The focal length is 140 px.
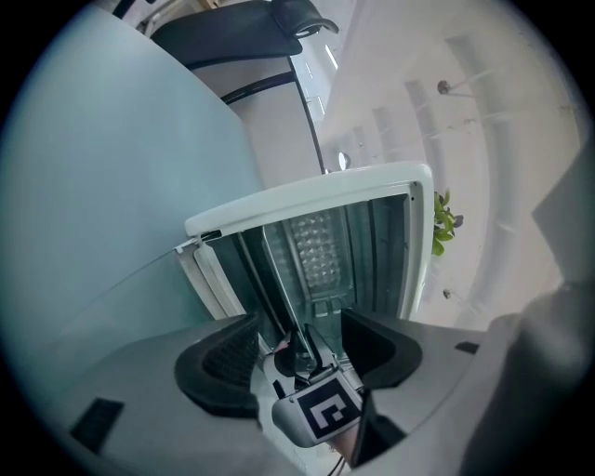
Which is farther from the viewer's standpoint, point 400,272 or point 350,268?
point 350,268

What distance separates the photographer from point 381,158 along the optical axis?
127.83 inches

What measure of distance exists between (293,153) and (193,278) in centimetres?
51.4

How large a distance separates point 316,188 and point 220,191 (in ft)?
0.649

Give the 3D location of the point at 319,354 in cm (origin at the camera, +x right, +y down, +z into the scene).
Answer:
(2.8, 15.9, 16.7)

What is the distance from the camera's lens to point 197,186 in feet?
0.540

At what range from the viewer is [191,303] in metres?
0.122

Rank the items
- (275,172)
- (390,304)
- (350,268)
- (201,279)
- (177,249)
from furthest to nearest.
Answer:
(275,172) > (350,268) > (390,304) > (201,279) > (177,249)

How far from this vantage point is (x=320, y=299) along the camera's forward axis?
0.431 meters

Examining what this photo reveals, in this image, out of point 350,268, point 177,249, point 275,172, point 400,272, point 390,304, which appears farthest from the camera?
point 275,172

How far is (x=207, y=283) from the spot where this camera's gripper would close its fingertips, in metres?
0.108

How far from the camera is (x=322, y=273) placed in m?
0.418

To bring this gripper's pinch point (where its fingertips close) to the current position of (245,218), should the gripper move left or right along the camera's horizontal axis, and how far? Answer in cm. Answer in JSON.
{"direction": "left", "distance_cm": 5.4}

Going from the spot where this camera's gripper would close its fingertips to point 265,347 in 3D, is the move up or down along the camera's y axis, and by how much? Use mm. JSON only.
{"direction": "down", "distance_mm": 99}

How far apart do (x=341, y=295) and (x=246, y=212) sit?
410mm

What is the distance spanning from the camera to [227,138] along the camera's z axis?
10.64 inches

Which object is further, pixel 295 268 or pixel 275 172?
pixel 275 172

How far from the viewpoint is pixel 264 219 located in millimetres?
118

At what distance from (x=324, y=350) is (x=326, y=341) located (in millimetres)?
148

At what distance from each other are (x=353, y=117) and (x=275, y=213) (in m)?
4.989

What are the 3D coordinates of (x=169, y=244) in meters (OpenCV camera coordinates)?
(-0.129, 0.003, 0.111)

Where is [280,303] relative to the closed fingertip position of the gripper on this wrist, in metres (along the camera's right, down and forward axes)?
(-0.040, 0.049, 0.113)

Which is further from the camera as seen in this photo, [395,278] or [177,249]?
[395,278]

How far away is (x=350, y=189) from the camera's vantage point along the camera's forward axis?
10.3cm

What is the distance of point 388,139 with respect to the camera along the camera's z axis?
2732 millimetres

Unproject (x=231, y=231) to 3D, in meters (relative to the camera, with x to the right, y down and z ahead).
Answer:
(-0.064, -0.011, 0.123)

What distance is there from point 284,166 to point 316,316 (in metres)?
0.519
